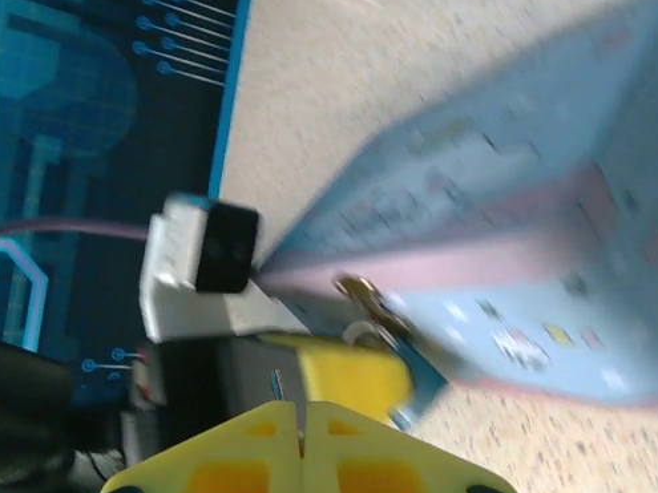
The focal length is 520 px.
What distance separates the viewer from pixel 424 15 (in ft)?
1.281

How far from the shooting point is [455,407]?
0.316 m

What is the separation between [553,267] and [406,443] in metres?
0.081

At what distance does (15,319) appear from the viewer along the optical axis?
2.207 ft

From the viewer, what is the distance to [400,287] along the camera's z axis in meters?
0.182

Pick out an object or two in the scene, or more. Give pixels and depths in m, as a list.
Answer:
- key (366,296): 0.201 m
- padlock (424,378): 0.192 m

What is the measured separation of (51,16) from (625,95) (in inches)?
28.89

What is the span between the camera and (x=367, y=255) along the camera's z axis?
0.619 feet

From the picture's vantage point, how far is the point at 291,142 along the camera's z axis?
55.3 centimetres

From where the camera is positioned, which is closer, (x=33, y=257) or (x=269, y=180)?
(x=269, y=180)

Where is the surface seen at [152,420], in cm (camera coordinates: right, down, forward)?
(-6.5, 6.4, 18.9)

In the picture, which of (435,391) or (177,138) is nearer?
(435,391)

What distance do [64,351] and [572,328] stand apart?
723mm

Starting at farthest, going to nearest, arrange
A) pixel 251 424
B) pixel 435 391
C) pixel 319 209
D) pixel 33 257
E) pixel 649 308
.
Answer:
pixel 33 257, pixel 319 209, pixel 435 391, pixel 649 308, pixel 251 424

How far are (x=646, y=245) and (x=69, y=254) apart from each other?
0.711 meters

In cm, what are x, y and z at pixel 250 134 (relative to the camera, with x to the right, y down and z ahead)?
(-10.1, -14.3, 66.0)

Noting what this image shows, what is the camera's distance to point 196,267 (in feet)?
0.723

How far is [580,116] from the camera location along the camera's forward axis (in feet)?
0.527
